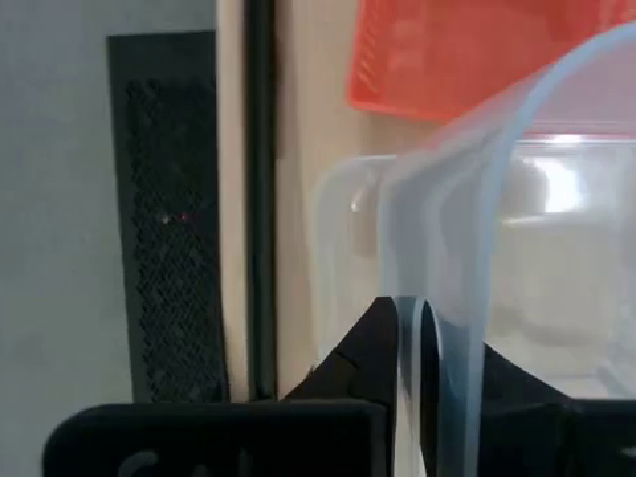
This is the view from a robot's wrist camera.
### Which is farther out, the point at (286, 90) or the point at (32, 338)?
point at (32, 338)

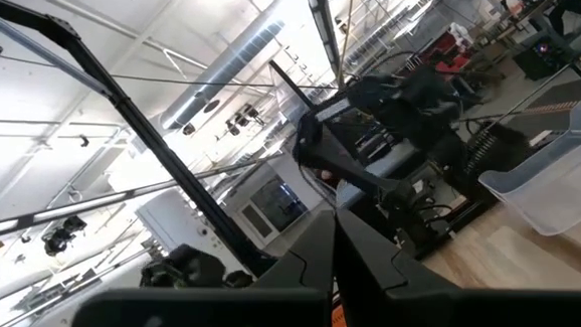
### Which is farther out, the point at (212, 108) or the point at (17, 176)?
point at (212, 108)

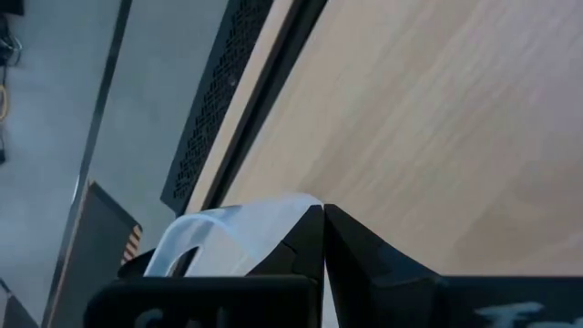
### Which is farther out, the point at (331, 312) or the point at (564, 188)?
point at (331, 312)

